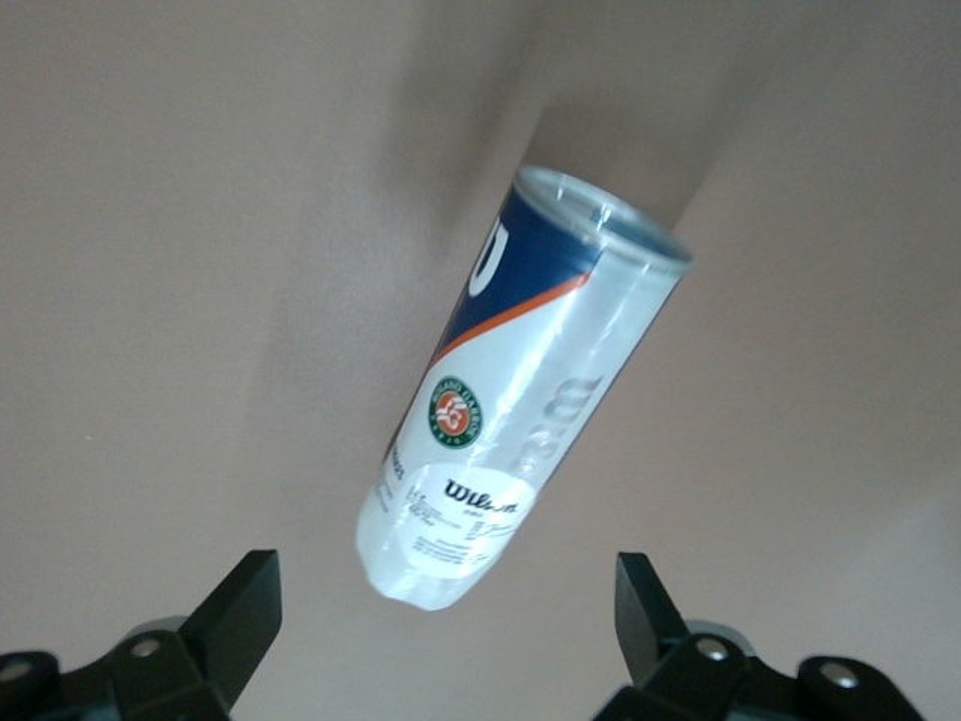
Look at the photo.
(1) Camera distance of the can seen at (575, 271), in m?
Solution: The depth is 0.199 meters.
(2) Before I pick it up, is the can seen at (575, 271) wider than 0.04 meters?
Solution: Yes.
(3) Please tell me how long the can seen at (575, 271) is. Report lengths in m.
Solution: About 0.213 meters.
